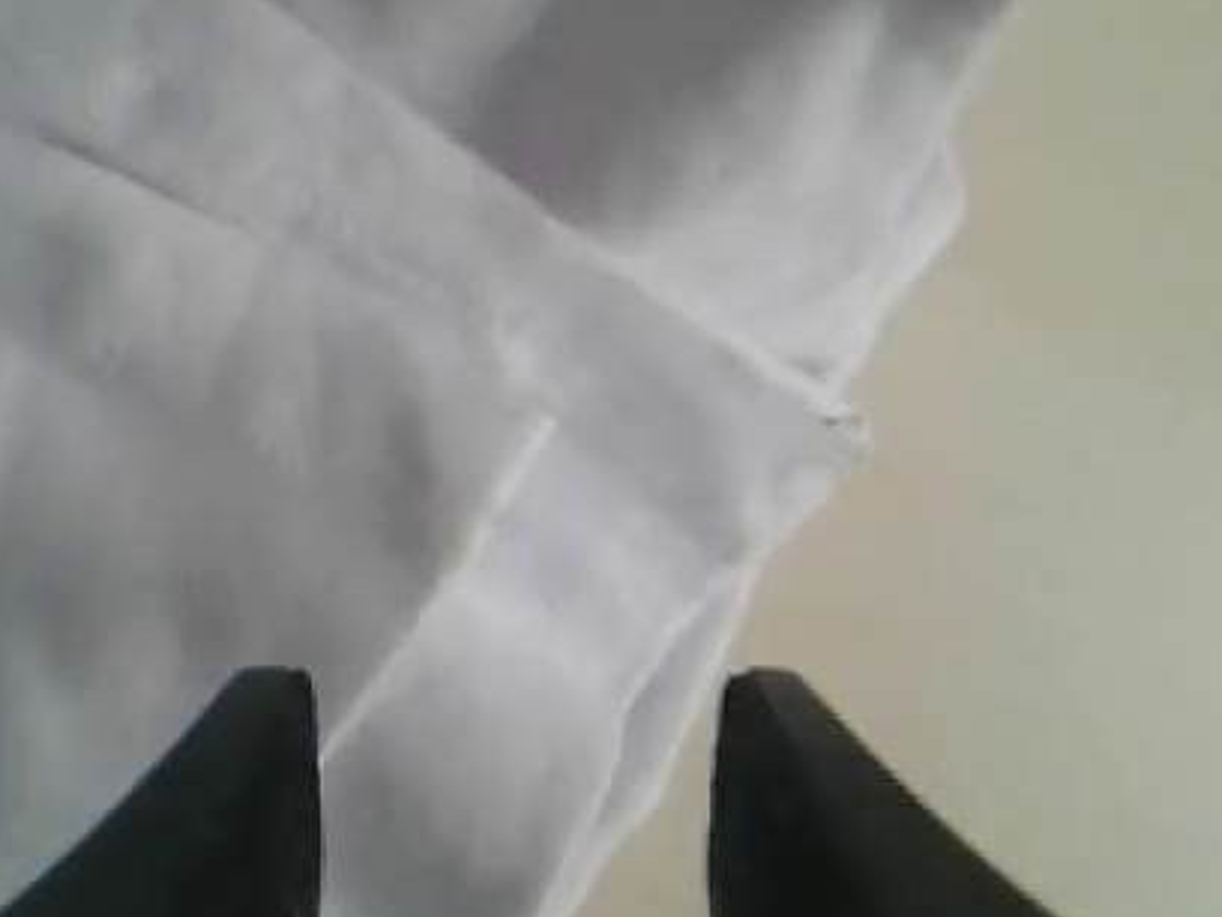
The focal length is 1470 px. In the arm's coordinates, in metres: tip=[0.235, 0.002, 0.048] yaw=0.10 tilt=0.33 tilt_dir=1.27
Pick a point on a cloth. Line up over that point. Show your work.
Cloth: pixel (205, 193)
Spot straight below the gripper: (459, 635)
Error right in the image ≈ -0.028 m
Error up in the image ≈ 0.049 m
Image right, in the arm's axes = (cos(yaw), sin(yaw)) = (cos(0.10), sin(0.10)) = (0.995, 0.100)
Image up, in the arm's axes = (-sin(yaw), cos(yaw)) = (-0.100, 0.995)
Move = error right × image right + error up × image up = -0.028 × (0.995, 0.100) + 0.049 × (-0.100, 0.995) = (-0.033, 0.046) m
Target = tip + move = (0.235, 0.002) + (-0.033, 0.046) = (0.202, 0.048) m
Distance to move = √((-0.033)² + 0.046²) = 0.057 m
Lined up before moving (within 0.02 m)? 0.057 ≥ 0.02, so no
